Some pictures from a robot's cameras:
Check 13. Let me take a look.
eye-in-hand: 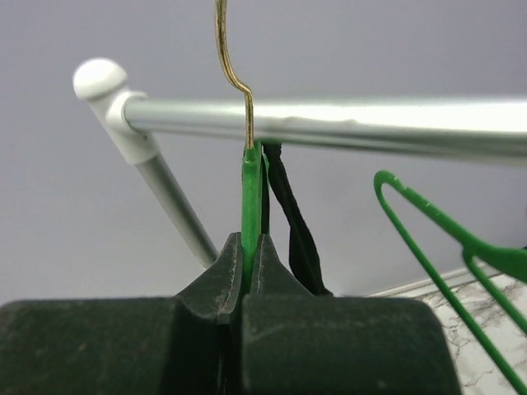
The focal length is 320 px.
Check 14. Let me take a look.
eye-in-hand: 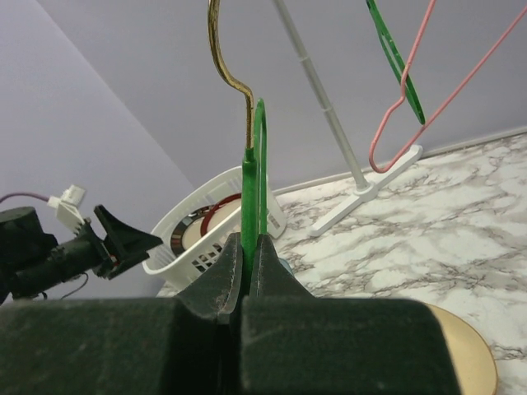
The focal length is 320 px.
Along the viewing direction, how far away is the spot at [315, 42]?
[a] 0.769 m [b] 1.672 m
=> a
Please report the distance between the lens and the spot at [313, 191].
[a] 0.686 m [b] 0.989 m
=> b
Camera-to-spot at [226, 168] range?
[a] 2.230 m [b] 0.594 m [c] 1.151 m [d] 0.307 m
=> c
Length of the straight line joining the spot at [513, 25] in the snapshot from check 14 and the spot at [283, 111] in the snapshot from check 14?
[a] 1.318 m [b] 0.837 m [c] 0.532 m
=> c
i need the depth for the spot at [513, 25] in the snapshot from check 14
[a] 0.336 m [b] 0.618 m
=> b
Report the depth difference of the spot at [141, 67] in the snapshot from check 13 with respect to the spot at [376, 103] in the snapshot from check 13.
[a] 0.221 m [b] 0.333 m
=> a
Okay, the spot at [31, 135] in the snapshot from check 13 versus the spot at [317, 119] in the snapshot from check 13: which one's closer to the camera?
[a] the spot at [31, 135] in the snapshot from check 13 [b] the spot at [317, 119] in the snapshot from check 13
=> b
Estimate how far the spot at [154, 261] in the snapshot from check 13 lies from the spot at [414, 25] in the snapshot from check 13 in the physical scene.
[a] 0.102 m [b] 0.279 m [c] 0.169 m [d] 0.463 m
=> d
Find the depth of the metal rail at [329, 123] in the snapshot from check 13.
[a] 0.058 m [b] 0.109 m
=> b
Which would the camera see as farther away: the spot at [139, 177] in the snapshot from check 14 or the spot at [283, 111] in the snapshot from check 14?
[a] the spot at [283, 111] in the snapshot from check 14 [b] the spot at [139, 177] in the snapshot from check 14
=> b
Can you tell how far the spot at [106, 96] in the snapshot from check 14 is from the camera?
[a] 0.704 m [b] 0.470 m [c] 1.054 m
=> c
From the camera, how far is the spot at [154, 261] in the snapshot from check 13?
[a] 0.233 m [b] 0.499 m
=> b
